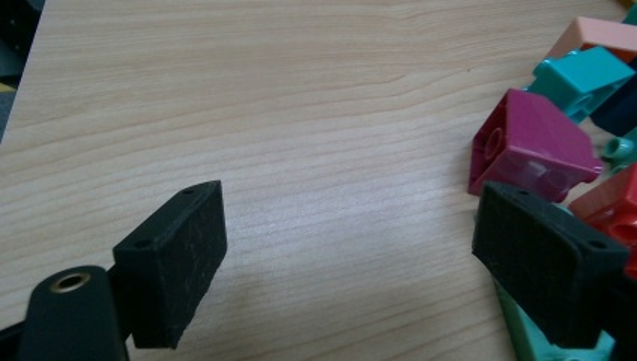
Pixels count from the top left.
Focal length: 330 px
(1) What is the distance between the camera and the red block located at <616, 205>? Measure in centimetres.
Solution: 10.7cm
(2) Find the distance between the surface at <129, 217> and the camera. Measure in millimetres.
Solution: 124mm
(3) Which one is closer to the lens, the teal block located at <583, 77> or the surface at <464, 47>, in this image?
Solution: The teal block located at <583, 77>
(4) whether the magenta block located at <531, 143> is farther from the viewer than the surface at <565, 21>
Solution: Nope
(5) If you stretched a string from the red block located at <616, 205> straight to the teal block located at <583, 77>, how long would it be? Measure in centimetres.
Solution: 5.7cm
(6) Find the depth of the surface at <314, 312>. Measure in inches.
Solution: 4.4in
